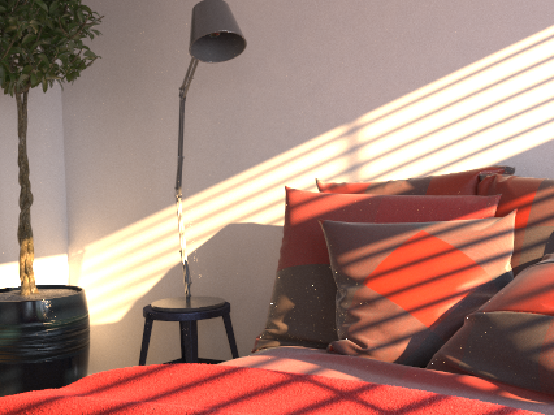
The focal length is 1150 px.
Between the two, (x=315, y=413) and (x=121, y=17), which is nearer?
(x=315, y=413)

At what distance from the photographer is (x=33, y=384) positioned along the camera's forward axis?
4.46m

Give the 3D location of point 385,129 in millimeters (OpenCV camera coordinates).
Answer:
(404, -291, 4272)

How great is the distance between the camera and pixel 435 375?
9.79 ft

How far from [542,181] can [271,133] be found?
1.29 meters

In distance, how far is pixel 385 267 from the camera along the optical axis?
3382 millimetres

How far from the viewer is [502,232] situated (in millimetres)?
3475

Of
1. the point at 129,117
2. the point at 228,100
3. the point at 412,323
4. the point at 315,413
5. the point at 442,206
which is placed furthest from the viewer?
the point at 129,117

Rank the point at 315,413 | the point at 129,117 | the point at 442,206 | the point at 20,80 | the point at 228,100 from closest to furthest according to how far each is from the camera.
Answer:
the point at 315,413
the point at 442,206
the point at 20,80
the point at 228,100
the point at 129,117

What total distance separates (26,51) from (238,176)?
3.05 ft

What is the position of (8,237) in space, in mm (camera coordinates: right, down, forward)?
(-1114, 125, 5013)

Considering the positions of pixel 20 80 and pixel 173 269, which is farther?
pixel 173 269

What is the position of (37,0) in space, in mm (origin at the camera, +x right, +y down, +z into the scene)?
(-833, -726, 4185)

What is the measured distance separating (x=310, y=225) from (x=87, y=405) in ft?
4.79

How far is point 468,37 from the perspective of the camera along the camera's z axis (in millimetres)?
4040

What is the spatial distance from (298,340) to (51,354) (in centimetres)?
125

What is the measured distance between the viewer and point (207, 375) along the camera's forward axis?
2718 mm

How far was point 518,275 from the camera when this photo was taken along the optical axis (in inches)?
126

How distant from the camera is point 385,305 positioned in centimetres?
330

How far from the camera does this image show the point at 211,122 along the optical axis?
475 cm

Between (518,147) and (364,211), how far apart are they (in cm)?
65

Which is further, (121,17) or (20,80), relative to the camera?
(121,17)

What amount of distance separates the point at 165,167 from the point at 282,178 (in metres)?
0.60
